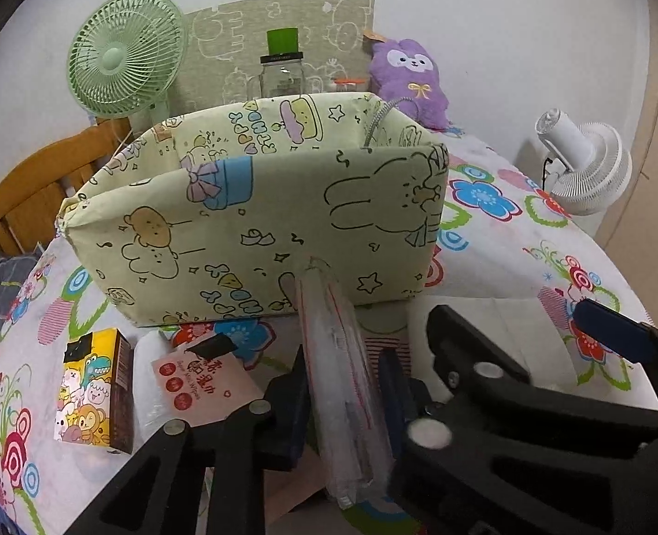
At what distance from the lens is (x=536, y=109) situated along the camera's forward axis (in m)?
0.542

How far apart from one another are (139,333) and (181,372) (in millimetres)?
79

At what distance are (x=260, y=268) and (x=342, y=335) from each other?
6.5 cm

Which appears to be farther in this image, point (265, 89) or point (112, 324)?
point (265, 89)

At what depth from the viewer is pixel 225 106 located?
20.3 centimetres

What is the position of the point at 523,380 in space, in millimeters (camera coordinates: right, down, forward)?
(48, 28, 55)

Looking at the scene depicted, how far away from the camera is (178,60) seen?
29.5cm

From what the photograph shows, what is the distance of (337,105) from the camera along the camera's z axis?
0.698 feet

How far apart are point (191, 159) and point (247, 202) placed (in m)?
0.166

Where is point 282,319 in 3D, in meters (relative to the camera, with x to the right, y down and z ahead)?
(-0.028, 0.031, 0.166)

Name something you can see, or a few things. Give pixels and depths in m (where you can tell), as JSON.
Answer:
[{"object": "pink wipes pack", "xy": [205, 380], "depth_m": 0.108}, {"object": "yellow cartoon tissue pack", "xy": [94, 394]}, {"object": "green fan", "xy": [127, 56]}, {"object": "glass jar", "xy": [283, 74]}, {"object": "purple plush", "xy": [411, 79], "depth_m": 0.409}, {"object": "clear plastic roll", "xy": [337, 373]}]

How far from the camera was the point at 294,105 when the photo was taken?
0.210m

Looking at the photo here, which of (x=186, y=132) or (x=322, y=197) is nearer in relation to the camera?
(x=322, y=197)

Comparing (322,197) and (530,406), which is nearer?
(530,406)

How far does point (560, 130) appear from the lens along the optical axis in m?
0.425

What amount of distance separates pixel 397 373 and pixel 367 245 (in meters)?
0.068

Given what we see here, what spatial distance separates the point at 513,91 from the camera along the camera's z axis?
0.516m

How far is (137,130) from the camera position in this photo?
49.8cm
